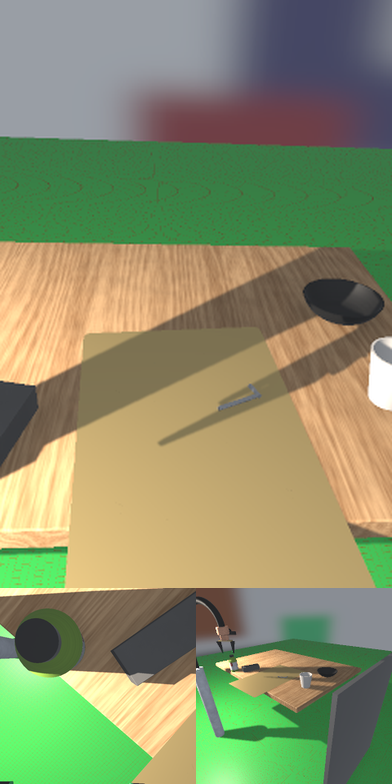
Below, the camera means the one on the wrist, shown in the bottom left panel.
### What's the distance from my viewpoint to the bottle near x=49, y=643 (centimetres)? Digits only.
14.0

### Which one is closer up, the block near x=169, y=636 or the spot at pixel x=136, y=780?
block near x=169, y=636

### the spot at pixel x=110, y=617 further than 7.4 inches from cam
Yes.

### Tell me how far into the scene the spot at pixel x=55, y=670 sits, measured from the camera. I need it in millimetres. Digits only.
172

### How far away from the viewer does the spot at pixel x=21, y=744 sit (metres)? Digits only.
1.026

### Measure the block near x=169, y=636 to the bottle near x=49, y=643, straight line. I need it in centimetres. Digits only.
14.4

